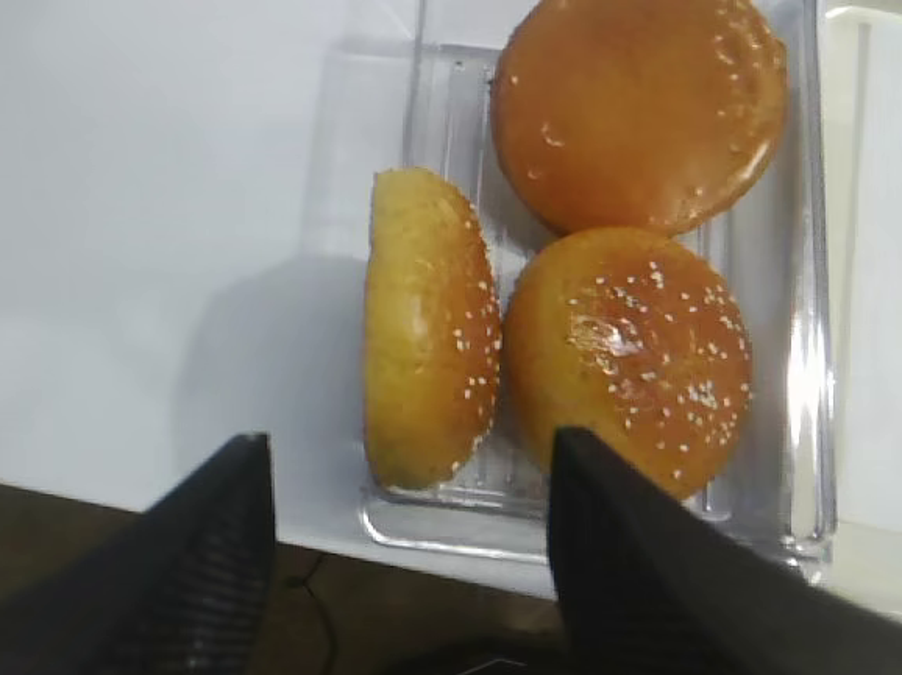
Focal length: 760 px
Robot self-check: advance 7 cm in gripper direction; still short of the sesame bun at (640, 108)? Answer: yes
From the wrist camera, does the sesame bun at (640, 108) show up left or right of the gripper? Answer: right
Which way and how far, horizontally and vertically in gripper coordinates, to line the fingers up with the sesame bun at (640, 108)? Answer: right by 7.8 cm, up by 4.8 cm
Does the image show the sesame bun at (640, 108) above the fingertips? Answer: yes
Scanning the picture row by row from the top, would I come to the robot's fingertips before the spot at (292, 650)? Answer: yes
